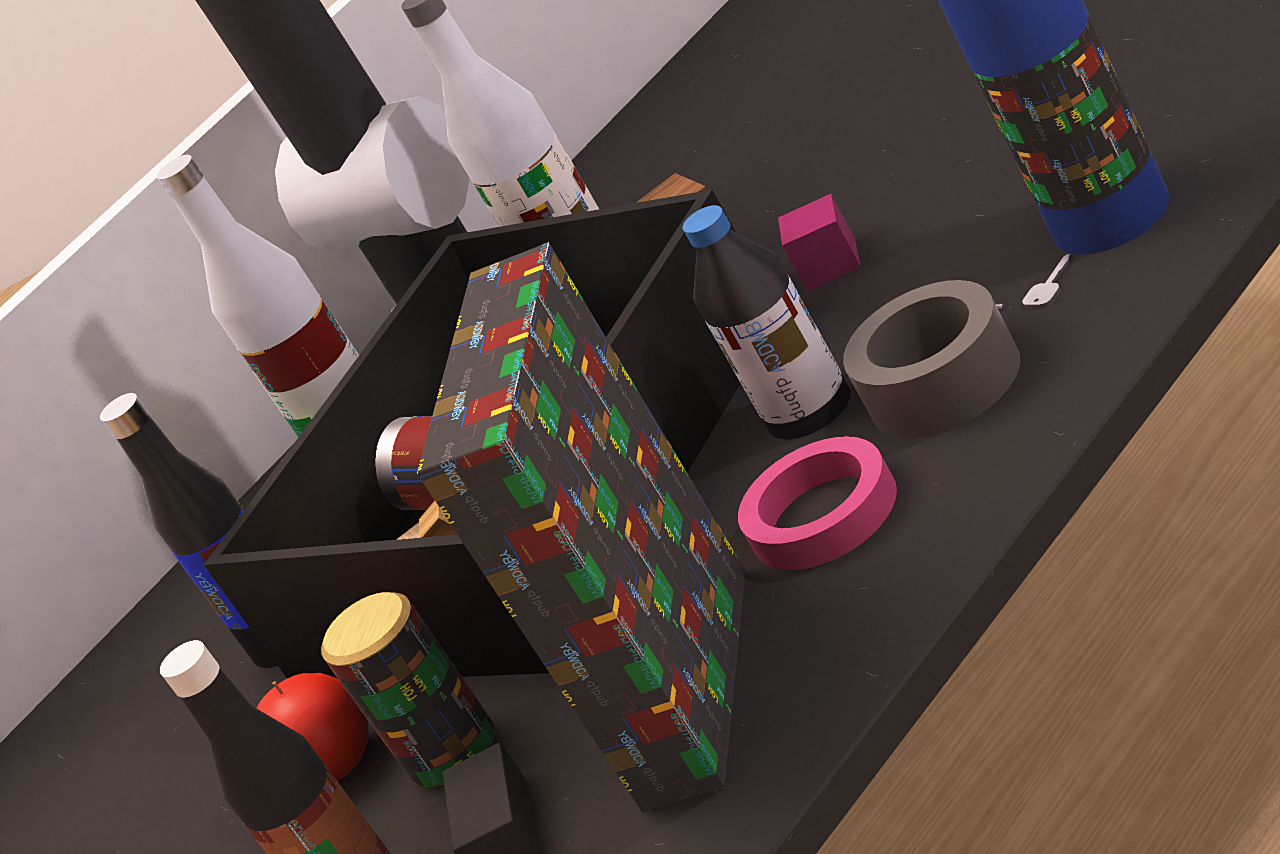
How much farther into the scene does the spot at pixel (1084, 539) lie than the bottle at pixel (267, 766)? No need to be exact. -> 114cm
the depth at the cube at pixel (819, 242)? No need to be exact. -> 203cm
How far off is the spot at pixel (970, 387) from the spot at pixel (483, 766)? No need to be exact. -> 41cm
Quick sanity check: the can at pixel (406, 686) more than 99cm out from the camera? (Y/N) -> Y
